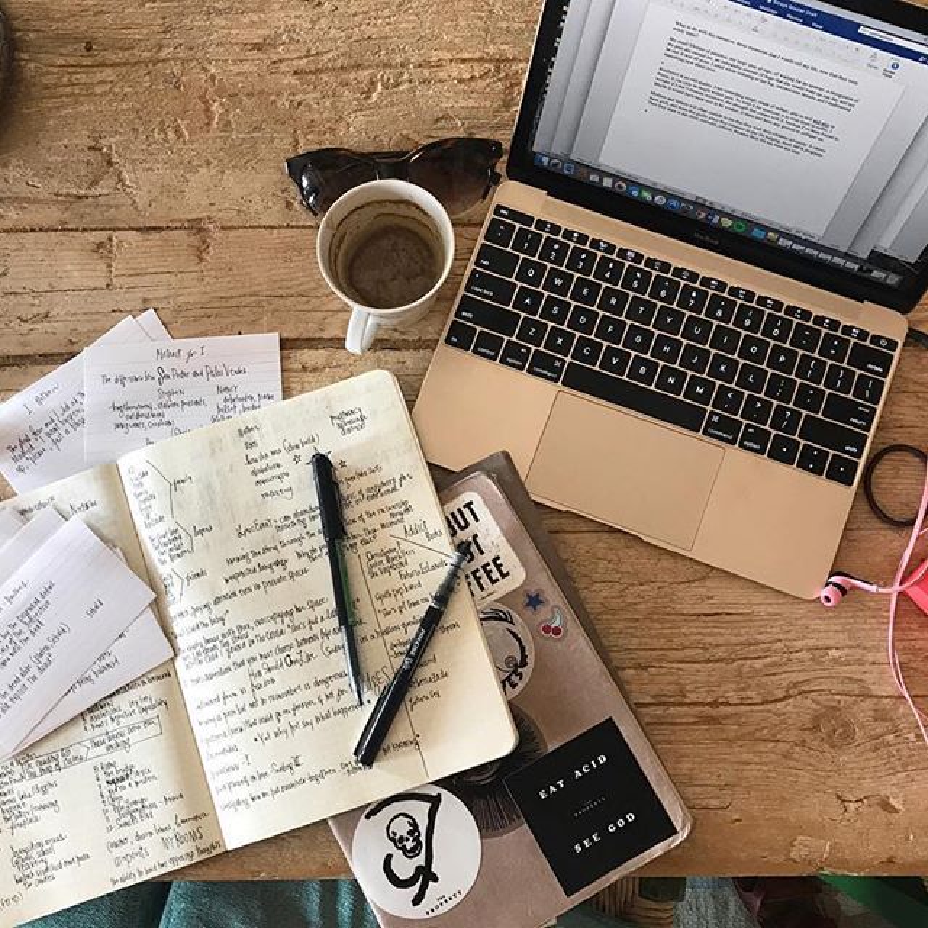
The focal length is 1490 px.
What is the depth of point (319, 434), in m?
0.923
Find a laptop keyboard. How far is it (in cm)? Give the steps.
Pixel: (672, 345)
Edges: (471, 276), (876, 411)
Size in pixels = √((876 − 471)² + (411 − 276)²) = 427 px
Physical size ≈ 26.8 cm
Distance = focal length × physical size ÷ size in pixels = 1490 × 26.8 ÷ 427 = 93.5 cm
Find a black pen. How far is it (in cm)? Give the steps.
Pixel: (337, 561)
Edges: (319, 454), (360, 703)
Size in pixels = √((360 − 319)² + (703 − 454)²) = 252 px
Physical size ≈ 15.3 cm
Distance = focal length × physical size ÷ size in pixels = 1490 × 15.3 ÷ 252 = 90.5 cm
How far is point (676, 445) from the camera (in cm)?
93.1
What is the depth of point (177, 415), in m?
0.944
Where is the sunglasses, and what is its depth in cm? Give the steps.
Pixel: (418, 166)
Edges: (290, 176), (495, 168)
Size in pixels = √((495 − 290)² + (176 − 168)²) = 205 px
Physical size ≈ 13.1 cm
Distance = focal length × physical size ÷ size in pixels = 1490 × 13.1 ÷ 205 = 95.2 cm
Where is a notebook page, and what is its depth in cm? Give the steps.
Pixel: (290, 619)
Edges: (260, 411), (355, 802)
Size in pixels = √((355 − 260)² + (802 − 411)²) = 402 px
Physical size ≈ 24.4 cm
Distance = focal length × physical size ÷ size in pixels = 1490 × 24.4 ÷ 402 = 90.4 cm
